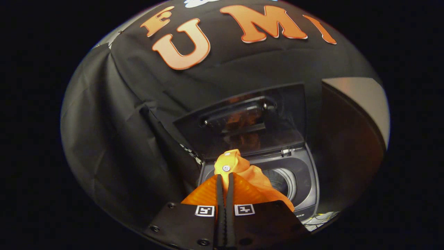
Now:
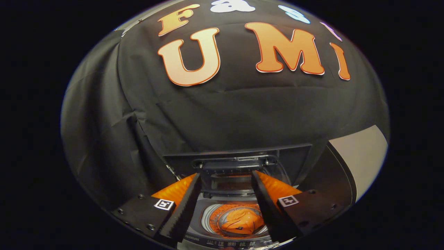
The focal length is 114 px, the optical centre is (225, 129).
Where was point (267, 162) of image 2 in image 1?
[265, 105]
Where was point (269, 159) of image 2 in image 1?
[266, 102]
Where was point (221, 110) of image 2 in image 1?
[223, 82]
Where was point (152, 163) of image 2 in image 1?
[171, 147]
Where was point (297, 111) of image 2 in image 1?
[294, 72]
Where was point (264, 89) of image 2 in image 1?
[256, 56]
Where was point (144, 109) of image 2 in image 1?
[153, 98]
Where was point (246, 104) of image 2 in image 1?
[243, 72]
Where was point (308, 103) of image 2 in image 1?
[303, 64]
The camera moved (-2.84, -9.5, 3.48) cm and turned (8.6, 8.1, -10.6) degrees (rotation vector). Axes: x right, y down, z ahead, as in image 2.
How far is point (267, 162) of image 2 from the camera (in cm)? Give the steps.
In image 1: (265, 105)
Lens distortion: too large to triangulate
Depth by eye ≈ 22.9 cm
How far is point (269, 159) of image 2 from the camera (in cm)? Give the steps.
In image 1: (266, 102)
Lens distortion: too large to triangulate
Depth by eye ≈ 22.9 cm
